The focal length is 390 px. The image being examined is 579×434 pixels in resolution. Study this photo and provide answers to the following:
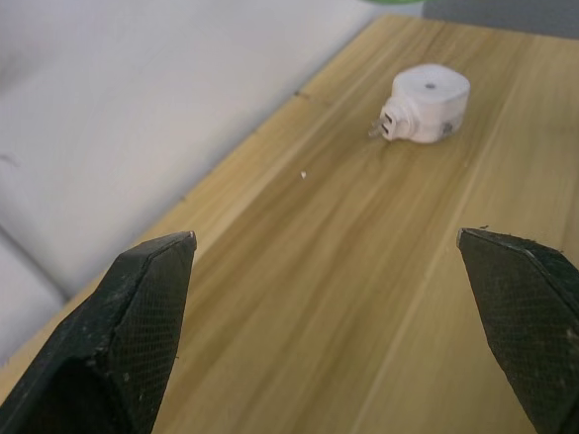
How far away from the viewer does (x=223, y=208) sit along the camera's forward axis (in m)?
0.29

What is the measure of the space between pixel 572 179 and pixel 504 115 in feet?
0.28

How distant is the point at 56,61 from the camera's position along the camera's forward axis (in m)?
0.22

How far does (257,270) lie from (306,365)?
0.07m

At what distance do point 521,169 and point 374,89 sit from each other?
0.537ft

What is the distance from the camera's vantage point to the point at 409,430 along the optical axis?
180mm

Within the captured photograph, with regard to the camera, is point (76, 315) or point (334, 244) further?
point (334, 244)

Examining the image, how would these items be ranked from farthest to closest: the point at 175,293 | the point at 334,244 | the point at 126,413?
the point at 334,244
the point at 175,293
the point at 126,413

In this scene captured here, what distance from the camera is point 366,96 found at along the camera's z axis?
1.236 ft

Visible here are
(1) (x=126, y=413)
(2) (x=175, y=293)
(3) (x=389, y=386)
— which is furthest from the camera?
(3) (x=389, y=386)

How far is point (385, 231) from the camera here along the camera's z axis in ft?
0.85

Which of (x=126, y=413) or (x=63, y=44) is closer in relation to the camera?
(x=126, y=413)

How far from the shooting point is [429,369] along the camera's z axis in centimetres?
19.7

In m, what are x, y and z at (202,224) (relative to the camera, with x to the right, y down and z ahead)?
(-0.064, 0.006, 0.286)

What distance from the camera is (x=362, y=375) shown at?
20.0 centimetres

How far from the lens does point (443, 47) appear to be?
43.2 centimetres

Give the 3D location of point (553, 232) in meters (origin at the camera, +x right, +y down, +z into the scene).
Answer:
(0.166, 0.010, 0.241)

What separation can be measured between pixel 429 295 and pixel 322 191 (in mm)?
110

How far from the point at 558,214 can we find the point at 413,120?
0.396 ft

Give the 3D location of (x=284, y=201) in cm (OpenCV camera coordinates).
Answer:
(-0.4, -1.2, 29.1)

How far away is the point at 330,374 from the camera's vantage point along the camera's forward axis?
20.2 centimetres

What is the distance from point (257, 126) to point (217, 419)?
0.28 metres

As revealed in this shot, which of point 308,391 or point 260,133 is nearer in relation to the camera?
point 308,391
